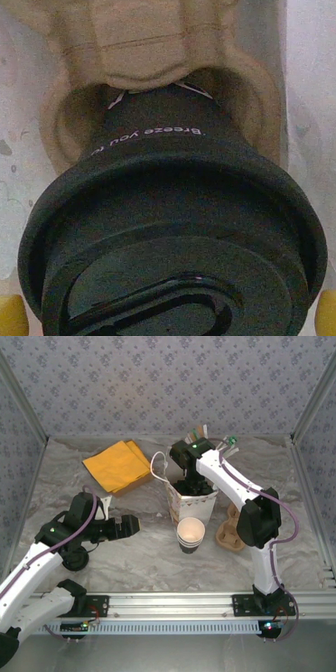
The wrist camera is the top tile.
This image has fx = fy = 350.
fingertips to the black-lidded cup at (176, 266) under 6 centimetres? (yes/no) yes
